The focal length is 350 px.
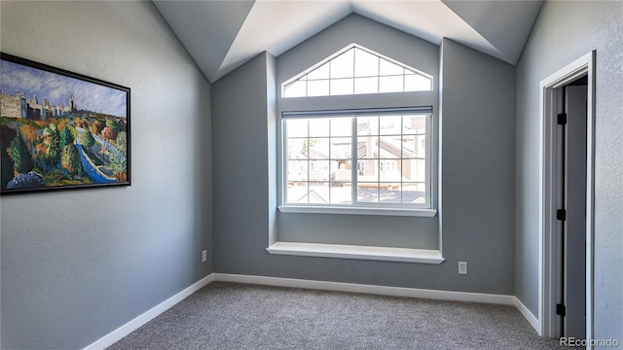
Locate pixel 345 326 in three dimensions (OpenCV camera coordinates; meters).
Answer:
(0.27, 1.21, 2.75)

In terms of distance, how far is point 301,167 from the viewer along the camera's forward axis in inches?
157

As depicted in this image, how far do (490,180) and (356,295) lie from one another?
5.49ft

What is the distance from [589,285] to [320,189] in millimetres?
2517

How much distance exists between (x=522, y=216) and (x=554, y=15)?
5.23 feet

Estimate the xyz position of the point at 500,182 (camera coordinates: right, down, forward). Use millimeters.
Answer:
(1746, 67, 3184)

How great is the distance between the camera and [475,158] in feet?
10.6

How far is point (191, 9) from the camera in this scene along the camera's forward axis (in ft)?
9.57

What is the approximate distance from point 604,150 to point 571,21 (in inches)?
34.6

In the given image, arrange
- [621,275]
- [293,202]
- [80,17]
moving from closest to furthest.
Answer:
[621,275], [80,17], [293,202]

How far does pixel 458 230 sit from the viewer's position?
328 cm

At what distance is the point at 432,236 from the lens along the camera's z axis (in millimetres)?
3570

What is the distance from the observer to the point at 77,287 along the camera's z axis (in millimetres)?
2240

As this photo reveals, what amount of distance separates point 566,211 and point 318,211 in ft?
7.25

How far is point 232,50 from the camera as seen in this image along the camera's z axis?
10.8 ft

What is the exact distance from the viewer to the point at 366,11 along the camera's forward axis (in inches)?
137

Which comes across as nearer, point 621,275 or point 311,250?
point 621,275

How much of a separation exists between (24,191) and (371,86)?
3.07m

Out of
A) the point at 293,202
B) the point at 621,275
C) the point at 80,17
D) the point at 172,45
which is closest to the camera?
the point at 621,275

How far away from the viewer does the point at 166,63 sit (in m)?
3.07

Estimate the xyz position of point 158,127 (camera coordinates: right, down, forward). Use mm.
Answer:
(-1328, -409, 2990)

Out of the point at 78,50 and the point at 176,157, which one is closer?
the point at 78,50

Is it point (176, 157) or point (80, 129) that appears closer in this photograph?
point (80, 129)
